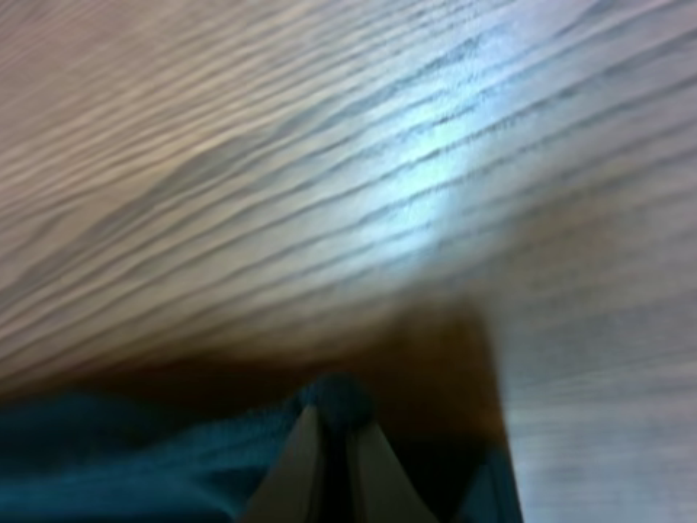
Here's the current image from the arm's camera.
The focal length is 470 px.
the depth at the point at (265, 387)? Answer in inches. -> Its depth is about 7.7 inches.
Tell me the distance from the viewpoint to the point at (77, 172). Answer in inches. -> Its depth is about 8.0 inches.
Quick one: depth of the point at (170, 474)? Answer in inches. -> Around 8.1 inches.
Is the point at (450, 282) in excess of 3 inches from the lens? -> Yes.
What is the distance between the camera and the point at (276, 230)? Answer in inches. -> The camera is 7.1 inches from the point at (276, 230).
